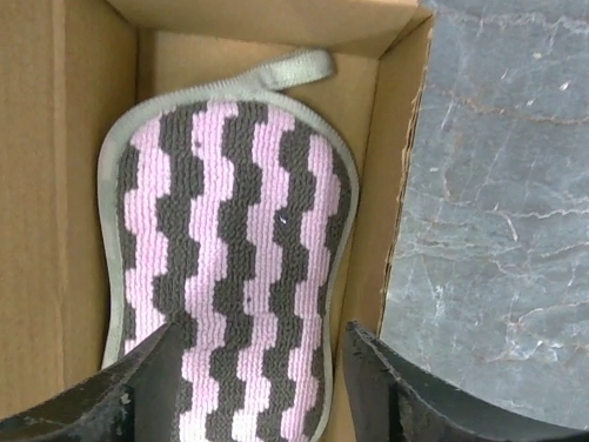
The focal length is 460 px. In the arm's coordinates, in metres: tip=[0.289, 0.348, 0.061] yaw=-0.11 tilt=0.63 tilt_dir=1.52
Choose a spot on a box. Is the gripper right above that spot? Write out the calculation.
Box: at (13, 86)
Spot straight below the gripper: (262, 325)
Offset right in the image ≈ -0.059 m
Offset up in the image ≈ 0.074 m
Image right, in the arm's axes = (cos(yaw), sin(yaw)) = (cos(-0.11), sin(-0.11)) = (0.994, -0.110)
Image up, in the arm's axes = (-sin(yaw), cos(yaw)) = (0.110, 0.994)
Move = offset right · image right + offset up · image up = -0.059 · (0.994, -0.110) + 0.074 · (0.110, 0.994) = (-0.051, 0.080) m
Goal = tip + move = (0.289, 0.348) + (-0.051, 0.080) = (0.238, 0.428) m
Distance to move = √((-0.051)² + 0.080²) = 0.095 m
Lined up (within 0.02 m)? 0.095 ≥ 0.02, so no
